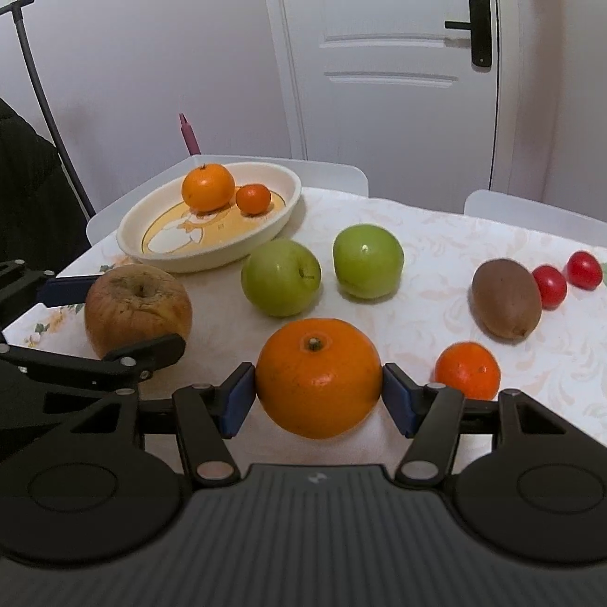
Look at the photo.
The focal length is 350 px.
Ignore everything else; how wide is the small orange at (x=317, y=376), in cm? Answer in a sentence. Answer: Measured across, the small orange at (x=317, y=376) comes to 4.9 centimeters.
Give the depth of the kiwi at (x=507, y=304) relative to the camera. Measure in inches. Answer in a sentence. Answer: Seen from the camera, the kiwi at (x=507, y=304) lies at a depth of 7.8 inches.
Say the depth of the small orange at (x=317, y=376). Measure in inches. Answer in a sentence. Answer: The camera sees the small orange at (x=317, y=376) at a depth of 4.8 inches.
